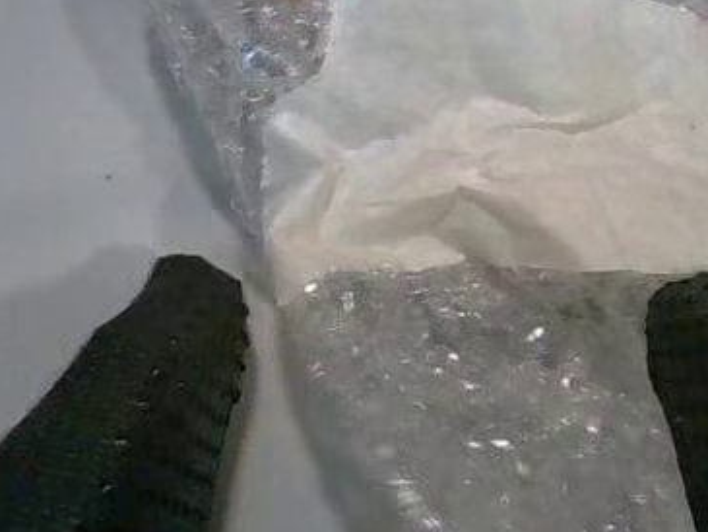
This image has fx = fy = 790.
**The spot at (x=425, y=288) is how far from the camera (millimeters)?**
approximately 105 mm

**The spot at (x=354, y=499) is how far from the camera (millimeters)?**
approximately 104 mm

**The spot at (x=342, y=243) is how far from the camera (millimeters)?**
approximately 104 mm

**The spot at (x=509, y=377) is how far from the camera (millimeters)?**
approximately 106 mm

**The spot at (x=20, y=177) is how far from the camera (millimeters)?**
approximately 109 mm

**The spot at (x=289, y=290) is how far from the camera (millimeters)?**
approximately 103 mm

